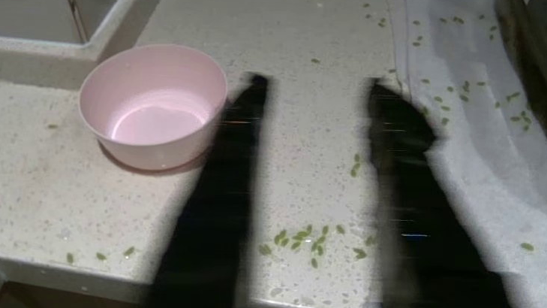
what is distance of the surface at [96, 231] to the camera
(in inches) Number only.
14.1

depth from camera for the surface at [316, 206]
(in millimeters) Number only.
378

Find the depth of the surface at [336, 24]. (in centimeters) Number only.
53.6

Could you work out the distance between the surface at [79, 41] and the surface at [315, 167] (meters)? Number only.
0.232

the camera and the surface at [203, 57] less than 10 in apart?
No.

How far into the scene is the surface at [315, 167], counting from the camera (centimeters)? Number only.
40.2

